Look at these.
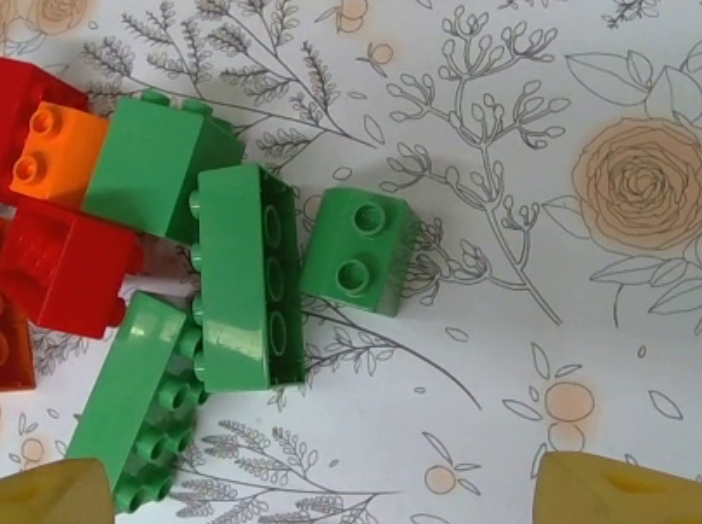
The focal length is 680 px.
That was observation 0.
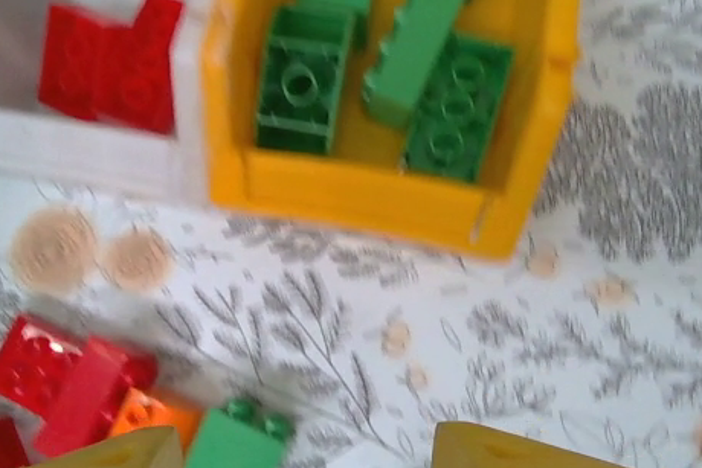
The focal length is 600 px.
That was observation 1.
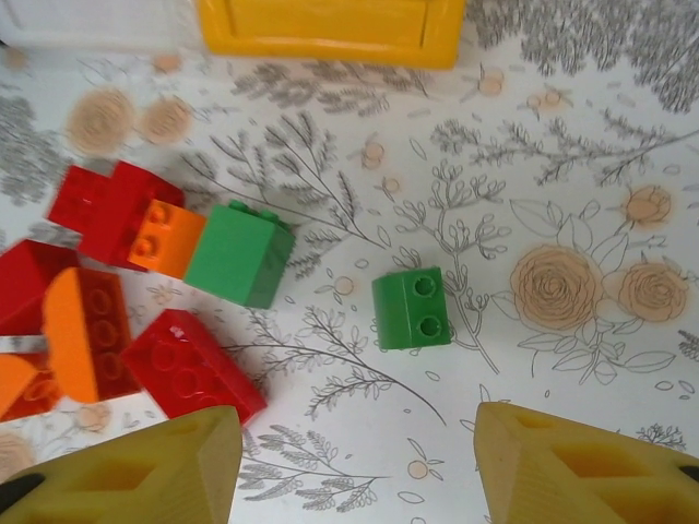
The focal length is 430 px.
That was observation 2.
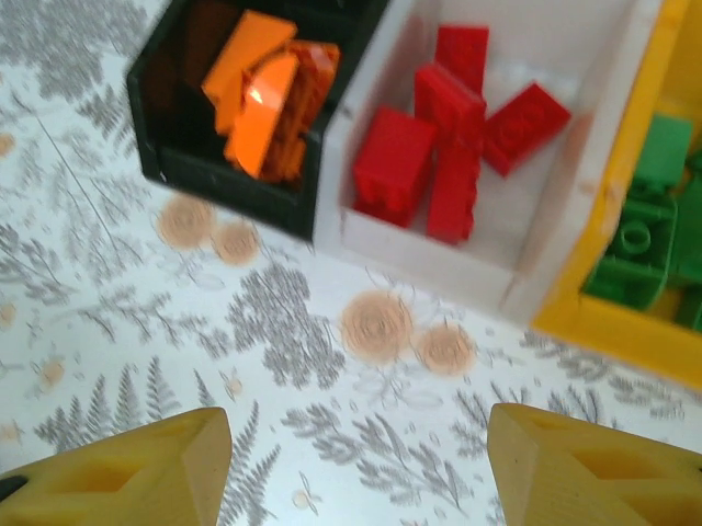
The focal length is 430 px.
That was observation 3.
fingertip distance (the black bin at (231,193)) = 189mm
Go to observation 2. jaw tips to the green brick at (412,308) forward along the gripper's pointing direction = 78mm
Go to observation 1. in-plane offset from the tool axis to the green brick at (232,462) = 25mm to the left / 97mm down
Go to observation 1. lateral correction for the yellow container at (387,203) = Right
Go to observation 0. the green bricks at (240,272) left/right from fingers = 21mm to the left
